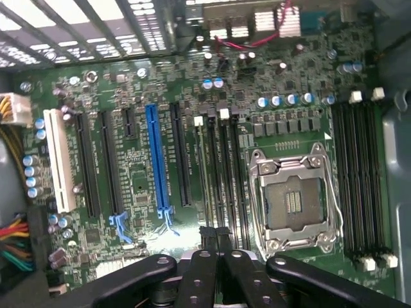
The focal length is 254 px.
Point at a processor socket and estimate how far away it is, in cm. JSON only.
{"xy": [294, 199], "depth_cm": 22.9}
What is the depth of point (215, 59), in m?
0.223
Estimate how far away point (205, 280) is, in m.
0.085
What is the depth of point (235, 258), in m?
0.105
